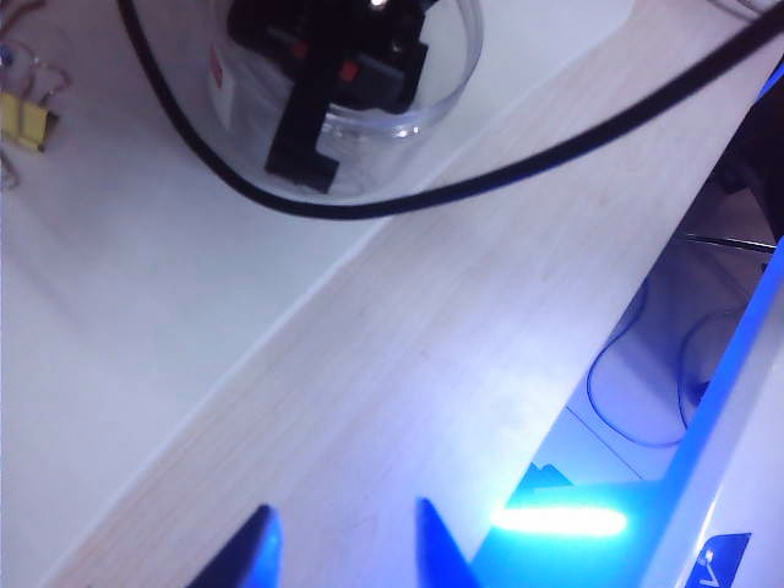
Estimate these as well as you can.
1. fingertips to the yellow clip, full move in tool frame pls
Measure in cm.
left: 13.0, up: 3.5, forward: 14.4
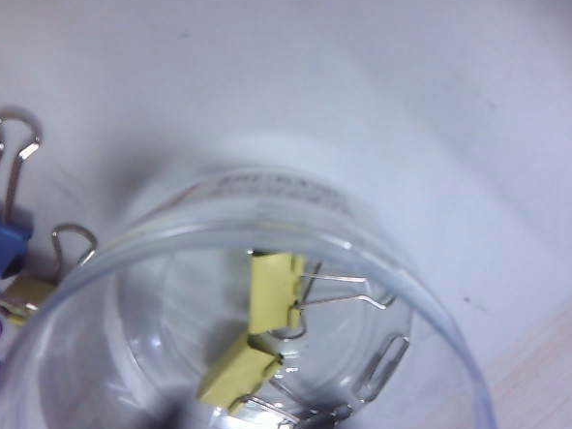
2. fingertips to the blue clip at (0, 239), full move in tool frame pls
Measure in cm.
left: 8.0, up: 0.9, forward: 4.8
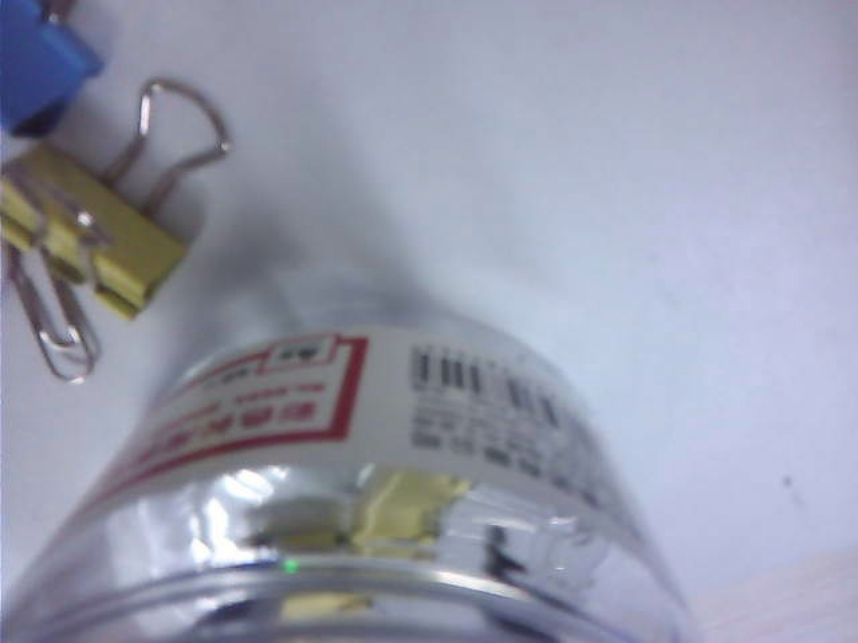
3. fingertips to the blue clip, full move in tool frame pls
Measure in cm.
left: 4.4, up: 7.1, forward: 2.4
